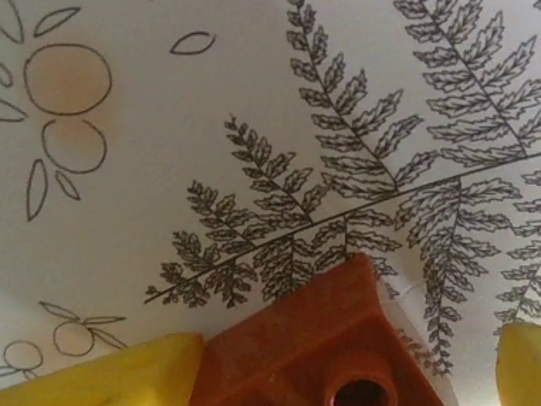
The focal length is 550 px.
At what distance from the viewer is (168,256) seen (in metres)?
0.094

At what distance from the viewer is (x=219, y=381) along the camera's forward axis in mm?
87

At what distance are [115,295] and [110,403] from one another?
0.076ft

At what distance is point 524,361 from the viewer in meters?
0.077

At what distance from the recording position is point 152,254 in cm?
9.4

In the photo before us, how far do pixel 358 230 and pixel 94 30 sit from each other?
5.1 centimetres

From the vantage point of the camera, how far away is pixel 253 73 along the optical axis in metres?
0.083

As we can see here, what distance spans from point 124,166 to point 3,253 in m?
0.025

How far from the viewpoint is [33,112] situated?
3.44 inches

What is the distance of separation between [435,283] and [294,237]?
0.025 m

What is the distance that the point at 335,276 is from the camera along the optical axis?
90mm

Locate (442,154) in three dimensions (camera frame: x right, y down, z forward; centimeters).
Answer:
(2.7, -0.8, 8.5)

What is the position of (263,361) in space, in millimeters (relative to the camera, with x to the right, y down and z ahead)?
(-1, 23, 84)

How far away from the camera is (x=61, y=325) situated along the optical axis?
99 mm
